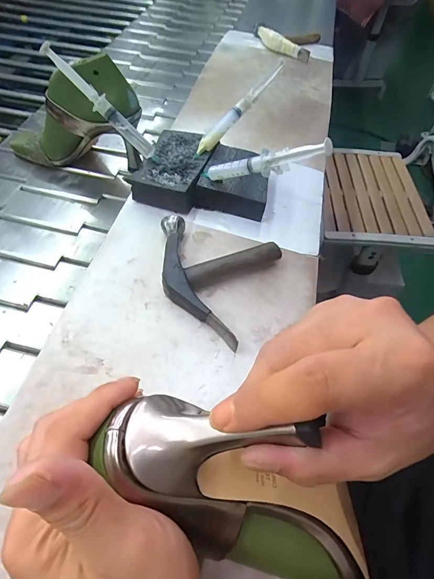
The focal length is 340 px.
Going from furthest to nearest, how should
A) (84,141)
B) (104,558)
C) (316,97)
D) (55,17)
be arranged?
(55,17) > (316,97) > (84,141) > (104,558)

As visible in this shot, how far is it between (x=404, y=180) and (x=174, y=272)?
0.88m

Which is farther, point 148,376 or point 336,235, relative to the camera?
point 336,235

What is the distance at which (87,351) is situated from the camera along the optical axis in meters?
0.32

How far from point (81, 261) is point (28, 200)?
15.9 cm

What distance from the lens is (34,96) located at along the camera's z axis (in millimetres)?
704

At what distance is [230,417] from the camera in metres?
0.15

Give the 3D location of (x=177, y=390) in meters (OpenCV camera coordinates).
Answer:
(-0.035, 0.090, 0.302)

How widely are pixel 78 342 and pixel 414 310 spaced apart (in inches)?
68.83

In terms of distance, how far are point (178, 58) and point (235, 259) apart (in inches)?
28.57

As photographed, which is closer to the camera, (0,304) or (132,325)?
(132,325)

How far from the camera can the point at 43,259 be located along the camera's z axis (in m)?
0.45

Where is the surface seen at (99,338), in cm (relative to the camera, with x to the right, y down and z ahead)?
(-11.2, 4.7, 32.6)

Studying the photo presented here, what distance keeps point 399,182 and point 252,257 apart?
30.47 inches

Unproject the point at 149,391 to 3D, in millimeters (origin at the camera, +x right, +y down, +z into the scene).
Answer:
(-60, 90, 300)

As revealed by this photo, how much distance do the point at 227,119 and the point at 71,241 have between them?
265mm

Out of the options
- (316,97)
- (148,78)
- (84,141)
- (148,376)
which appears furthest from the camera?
(148,78)

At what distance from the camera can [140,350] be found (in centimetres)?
32.2

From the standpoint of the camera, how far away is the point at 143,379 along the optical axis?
305 mm

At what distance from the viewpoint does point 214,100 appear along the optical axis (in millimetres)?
608

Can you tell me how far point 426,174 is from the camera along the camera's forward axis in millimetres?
1775

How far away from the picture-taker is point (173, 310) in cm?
35.0

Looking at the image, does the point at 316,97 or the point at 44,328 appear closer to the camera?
the point at 44,328
